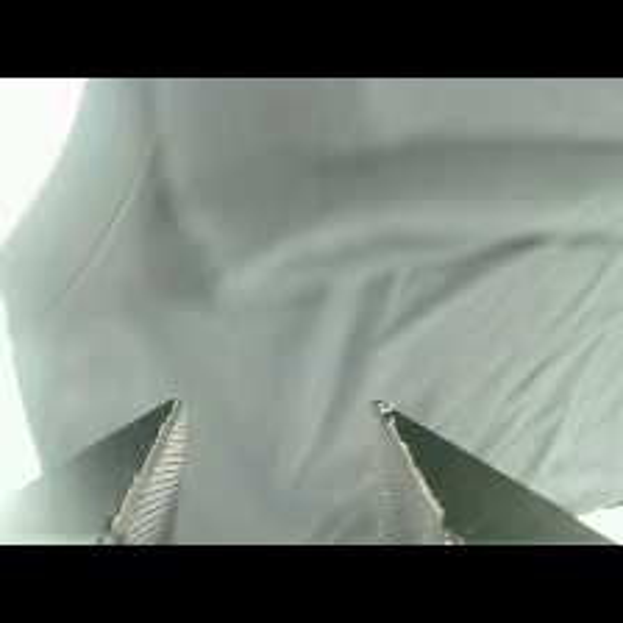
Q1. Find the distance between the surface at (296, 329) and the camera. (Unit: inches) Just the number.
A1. 11.0

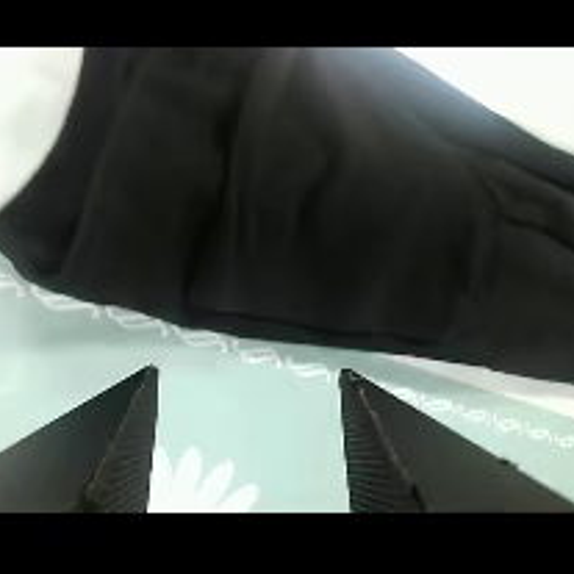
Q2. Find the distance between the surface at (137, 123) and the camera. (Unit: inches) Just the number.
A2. 12.2

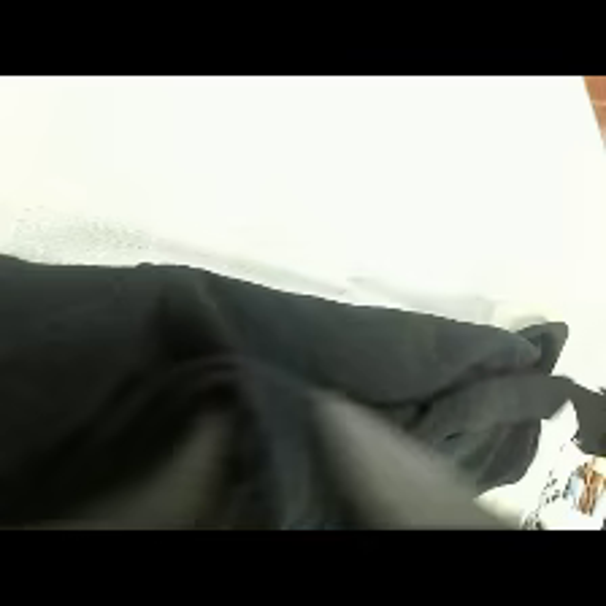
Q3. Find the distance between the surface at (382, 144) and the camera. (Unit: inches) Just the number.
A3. 11.4

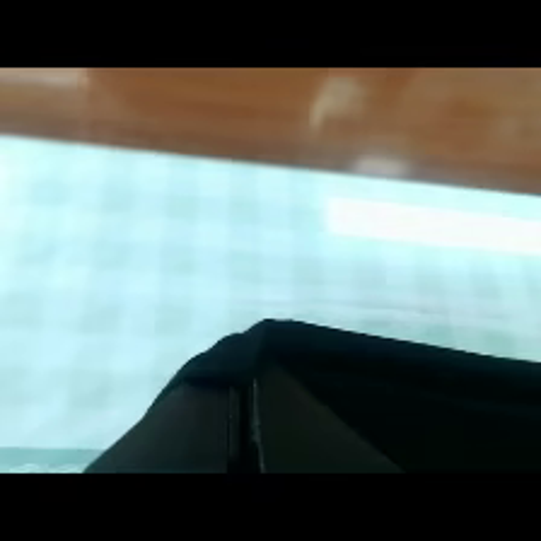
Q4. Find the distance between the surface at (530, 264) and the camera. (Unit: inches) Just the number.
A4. 30.0

